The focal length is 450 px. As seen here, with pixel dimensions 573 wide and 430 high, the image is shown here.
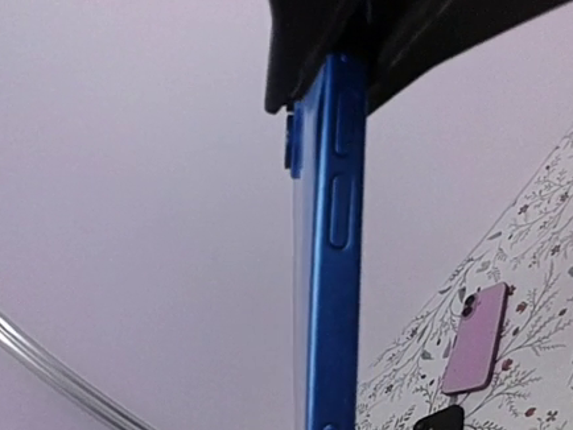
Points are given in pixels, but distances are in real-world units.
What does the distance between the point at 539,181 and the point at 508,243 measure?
0.113 m

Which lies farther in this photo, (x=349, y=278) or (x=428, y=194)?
(x=428, y=194)

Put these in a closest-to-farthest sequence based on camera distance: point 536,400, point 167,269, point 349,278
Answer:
point 349,278 → point 536,400 → point 167,269

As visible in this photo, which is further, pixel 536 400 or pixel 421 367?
pixel 421 367

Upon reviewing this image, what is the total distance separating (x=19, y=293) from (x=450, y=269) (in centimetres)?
68.8

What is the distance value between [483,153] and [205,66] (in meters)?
0.411

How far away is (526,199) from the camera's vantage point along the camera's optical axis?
58.1 cm

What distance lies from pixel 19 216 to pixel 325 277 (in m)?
0.708

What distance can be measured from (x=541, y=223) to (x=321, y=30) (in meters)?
0.555

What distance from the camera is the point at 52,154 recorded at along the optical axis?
0.610m

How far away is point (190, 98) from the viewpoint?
0.595 m

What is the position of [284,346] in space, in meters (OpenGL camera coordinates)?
(-0.004, -0.198, -0.660)

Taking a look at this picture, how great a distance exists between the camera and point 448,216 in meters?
0.620

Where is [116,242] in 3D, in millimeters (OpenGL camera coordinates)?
(-250, -38, -633)

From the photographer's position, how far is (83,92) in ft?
1.949

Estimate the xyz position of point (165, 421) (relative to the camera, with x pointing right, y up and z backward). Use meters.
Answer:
(-0.209, -0.344, -0.688)

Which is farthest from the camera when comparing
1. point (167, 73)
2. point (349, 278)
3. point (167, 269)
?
point (167, 269)

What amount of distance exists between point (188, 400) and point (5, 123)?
1.729 ft

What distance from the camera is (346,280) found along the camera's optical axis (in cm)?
6.3

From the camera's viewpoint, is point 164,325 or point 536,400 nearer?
point 536,400

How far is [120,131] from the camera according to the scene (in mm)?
604

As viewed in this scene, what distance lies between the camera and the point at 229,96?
0.594 m

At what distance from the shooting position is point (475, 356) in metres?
0.456
